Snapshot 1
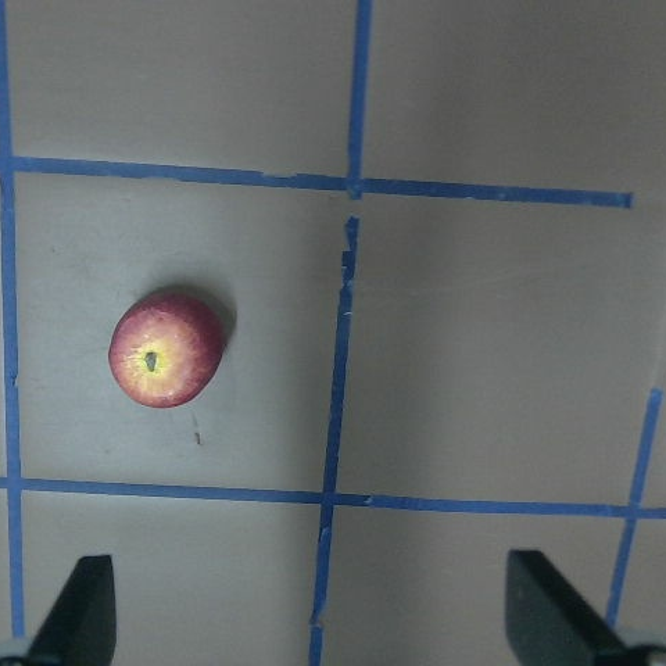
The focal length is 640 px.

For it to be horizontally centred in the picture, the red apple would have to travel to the right.
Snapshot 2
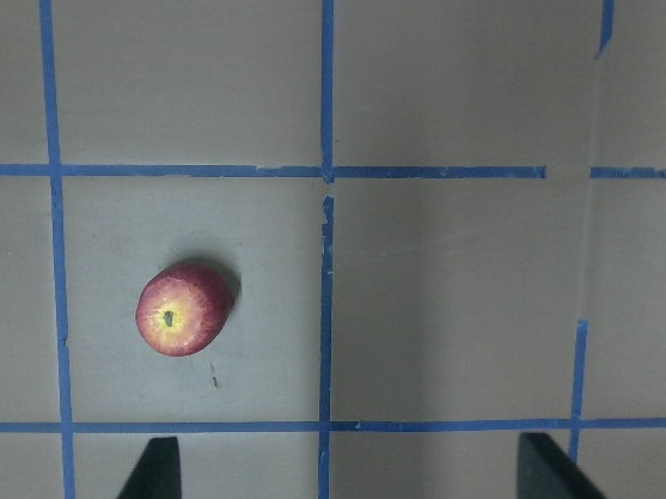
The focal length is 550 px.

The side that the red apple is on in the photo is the left.
